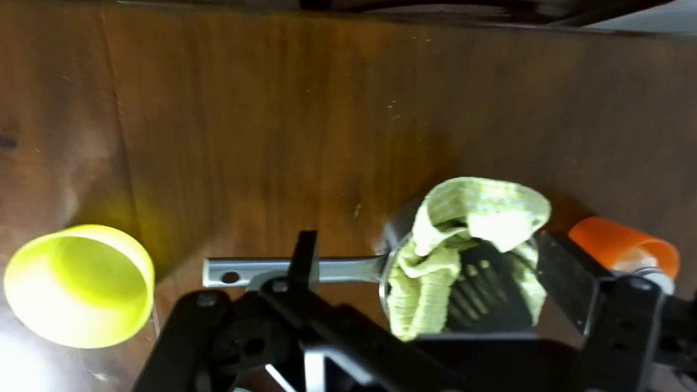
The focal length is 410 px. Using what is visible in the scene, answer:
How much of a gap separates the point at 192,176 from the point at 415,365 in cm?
36.5

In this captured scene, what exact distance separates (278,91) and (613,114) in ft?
1.16

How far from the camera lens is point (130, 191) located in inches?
15.57

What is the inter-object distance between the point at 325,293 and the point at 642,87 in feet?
1.34

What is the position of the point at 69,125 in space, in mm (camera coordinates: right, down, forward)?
(-249, -63, 368)

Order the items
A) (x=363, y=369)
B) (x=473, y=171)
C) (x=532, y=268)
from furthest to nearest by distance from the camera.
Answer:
1. (x=473, y=171)
2. (x=532, y=268)
3. (x=363, y=369)

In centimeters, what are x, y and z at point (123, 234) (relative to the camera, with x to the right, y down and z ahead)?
(-22.0, 3.8, 40.3)

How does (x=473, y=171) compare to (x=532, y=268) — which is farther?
(x=473, y=171)

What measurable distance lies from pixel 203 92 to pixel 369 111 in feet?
0.51

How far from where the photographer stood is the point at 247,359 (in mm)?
113

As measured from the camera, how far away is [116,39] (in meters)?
0.35

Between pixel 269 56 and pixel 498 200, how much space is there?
0.23 metres

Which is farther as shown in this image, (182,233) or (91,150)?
(182,233)

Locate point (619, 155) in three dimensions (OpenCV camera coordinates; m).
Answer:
(0.302, -0.045, 0.454)

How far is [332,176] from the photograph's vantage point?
0.42 metres

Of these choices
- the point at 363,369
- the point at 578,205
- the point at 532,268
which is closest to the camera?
the point at 363,369

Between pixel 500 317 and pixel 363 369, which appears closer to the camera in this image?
pixel 363 369

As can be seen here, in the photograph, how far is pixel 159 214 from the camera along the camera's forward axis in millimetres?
407

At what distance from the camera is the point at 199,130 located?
38.4cm

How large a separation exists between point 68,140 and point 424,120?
331mm

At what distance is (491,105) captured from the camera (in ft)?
1.35

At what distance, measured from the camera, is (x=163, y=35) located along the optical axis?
1.158 feet

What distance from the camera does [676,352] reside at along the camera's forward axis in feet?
0.37
